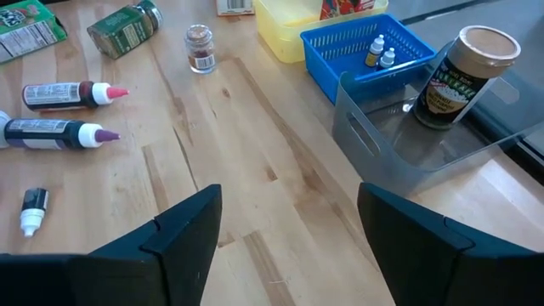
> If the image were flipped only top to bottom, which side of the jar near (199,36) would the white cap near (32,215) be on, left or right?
left
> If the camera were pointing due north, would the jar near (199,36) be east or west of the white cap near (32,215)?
east
